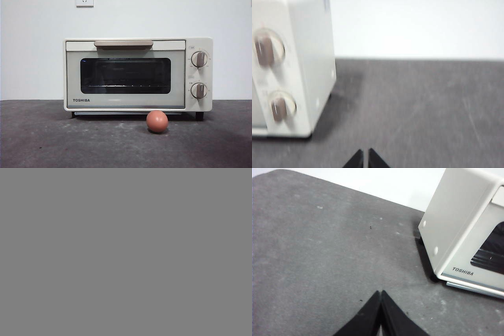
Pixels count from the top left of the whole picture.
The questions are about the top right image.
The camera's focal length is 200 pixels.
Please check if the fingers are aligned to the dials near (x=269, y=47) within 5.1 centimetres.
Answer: no
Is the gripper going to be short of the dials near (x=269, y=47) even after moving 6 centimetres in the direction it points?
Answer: yes
